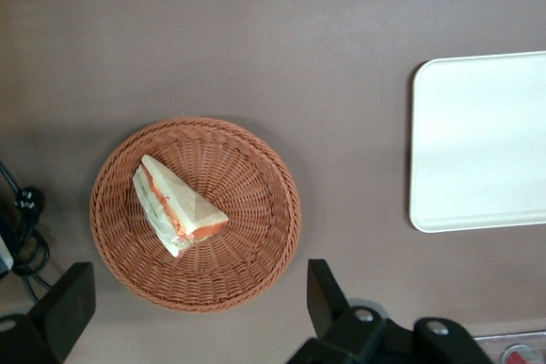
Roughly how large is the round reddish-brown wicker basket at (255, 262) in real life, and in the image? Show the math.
Real size ≈ 29.1 cm
Opposite edges: (89, 215), (300, 215)
Size in pixels = 300 - 89 = 211 px
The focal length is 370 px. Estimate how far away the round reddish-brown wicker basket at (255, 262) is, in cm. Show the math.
Distance from the camera = focal length × real size / size in pixels = 370 × 29.1 / 211 = 51.0 cm
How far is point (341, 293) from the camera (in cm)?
11.9
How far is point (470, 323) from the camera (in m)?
0.614
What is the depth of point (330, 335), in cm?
9.6
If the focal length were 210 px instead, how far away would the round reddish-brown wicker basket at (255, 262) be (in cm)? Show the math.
Distance from the camera = focal length × real size / size in pixels = 210 × 29.1 / 211 = 29.0 cm
